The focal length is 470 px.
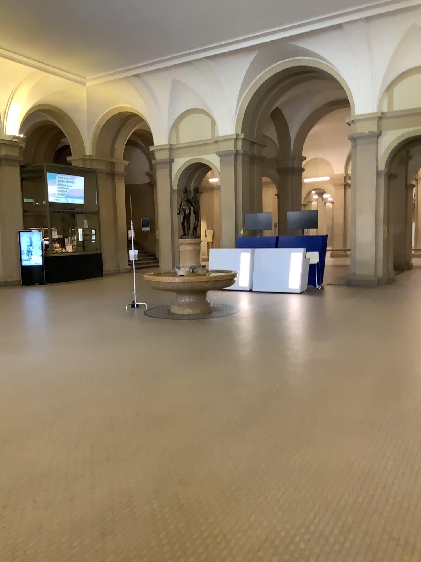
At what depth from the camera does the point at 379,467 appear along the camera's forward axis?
310 cm

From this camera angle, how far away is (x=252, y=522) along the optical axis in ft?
8.38

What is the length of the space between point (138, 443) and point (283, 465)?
3.63 feet

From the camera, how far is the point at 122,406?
14.0ft

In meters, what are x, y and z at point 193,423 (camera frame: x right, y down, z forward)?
(-0.14, 1.24, 3.87)

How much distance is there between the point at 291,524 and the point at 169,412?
1.78 meters

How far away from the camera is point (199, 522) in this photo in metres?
2.56

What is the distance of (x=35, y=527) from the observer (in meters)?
2.55

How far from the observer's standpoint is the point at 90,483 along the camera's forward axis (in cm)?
299

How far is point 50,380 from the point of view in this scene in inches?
196

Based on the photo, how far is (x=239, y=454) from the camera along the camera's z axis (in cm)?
334

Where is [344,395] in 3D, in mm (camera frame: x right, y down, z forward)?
(1274, 1137, 4406)

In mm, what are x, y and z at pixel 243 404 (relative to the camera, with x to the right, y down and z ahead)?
(310, 1183, 4270)

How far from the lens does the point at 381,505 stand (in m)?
2.69
